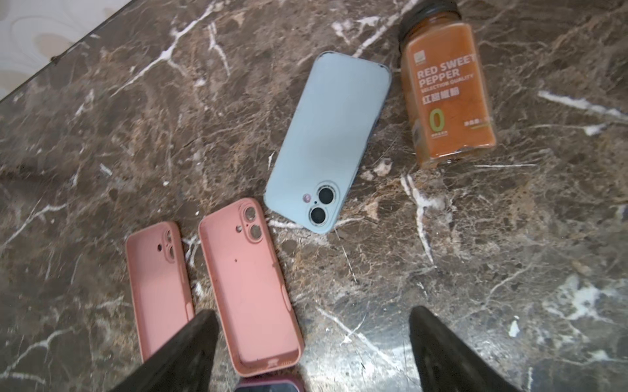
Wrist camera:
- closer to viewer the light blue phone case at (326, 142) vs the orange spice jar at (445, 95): orange spice jar
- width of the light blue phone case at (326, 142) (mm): 75
